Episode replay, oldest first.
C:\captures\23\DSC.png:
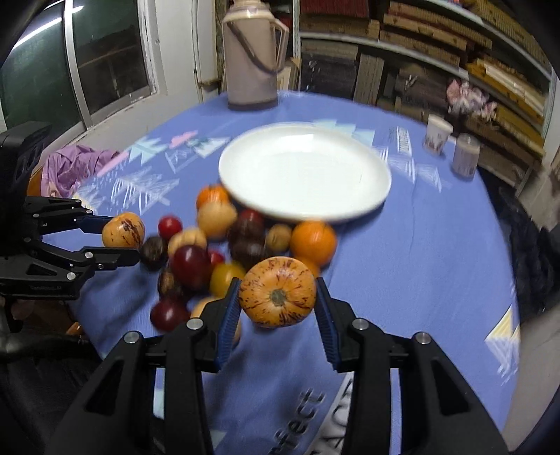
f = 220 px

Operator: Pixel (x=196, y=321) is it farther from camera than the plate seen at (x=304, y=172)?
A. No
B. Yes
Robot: A. No
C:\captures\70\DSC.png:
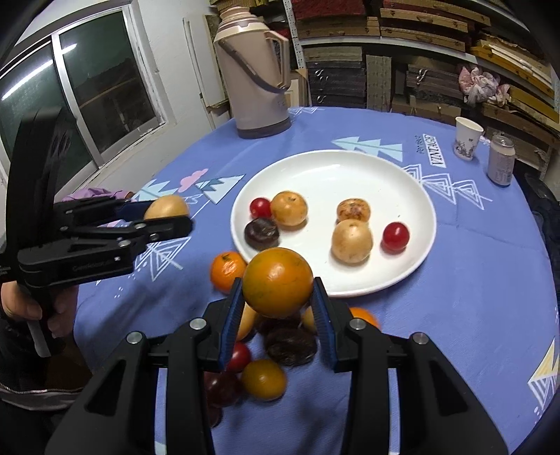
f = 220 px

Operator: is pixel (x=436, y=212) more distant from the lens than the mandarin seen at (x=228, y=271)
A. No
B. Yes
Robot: B. Yes
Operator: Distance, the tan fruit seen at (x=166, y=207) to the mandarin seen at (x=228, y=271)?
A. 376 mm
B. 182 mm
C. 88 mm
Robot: C. 88 mm
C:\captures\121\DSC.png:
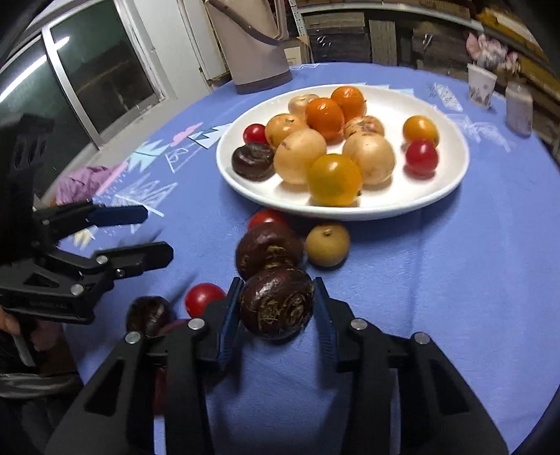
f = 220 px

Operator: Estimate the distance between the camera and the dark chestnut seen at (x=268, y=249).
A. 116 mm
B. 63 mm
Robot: A. 116 mm
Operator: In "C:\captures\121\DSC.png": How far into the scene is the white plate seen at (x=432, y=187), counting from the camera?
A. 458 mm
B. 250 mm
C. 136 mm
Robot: C. 136 mm
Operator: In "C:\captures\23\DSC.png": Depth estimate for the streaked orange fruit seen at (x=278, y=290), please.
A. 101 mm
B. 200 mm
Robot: A. 101 mm
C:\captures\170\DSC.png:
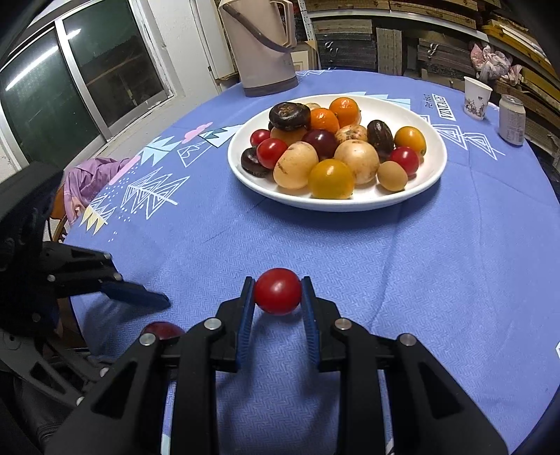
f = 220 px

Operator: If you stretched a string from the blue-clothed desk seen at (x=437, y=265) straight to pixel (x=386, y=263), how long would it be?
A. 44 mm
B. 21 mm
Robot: A. 44 mm
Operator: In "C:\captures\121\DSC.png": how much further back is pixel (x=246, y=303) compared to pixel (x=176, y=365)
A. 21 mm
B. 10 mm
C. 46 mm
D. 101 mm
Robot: C. 46 mm
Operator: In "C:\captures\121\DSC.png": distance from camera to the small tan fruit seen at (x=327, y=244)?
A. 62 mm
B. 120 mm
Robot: B. 120 mm
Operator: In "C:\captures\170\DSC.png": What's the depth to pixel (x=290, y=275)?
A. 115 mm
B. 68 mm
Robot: A. 115 mm
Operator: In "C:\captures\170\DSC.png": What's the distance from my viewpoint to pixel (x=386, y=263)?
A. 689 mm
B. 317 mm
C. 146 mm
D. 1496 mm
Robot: C. 146 mm
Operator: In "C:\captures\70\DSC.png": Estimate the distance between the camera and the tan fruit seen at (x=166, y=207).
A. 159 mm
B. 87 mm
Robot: A. 159 mm
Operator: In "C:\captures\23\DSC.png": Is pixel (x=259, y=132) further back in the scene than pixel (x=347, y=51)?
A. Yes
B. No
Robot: B. No
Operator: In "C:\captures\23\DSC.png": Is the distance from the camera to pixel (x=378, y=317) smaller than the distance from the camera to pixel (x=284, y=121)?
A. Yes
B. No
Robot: A. Yes
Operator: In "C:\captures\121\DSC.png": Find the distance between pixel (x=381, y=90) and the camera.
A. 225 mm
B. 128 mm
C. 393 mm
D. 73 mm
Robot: A. 225 mm
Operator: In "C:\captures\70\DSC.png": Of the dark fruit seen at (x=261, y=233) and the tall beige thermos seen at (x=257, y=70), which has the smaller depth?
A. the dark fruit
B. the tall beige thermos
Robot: A. the dark fruit
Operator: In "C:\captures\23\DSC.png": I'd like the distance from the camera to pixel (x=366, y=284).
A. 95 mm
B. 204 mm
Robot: B. 204 mm
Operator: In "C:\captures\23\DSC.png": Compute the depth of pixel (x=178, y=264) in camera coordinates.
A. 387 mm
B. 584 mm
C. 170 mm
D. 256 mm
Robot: C. 170 mm
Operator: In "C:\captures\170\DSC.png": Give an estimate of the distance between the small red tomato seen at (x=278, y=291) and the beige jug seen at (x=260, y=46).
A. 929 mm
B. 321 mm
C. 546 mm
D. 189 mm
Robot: C. 546 mm
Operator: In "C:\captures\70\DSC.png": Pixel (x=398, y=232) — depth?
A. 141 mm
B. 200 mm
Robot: B. 200 mm
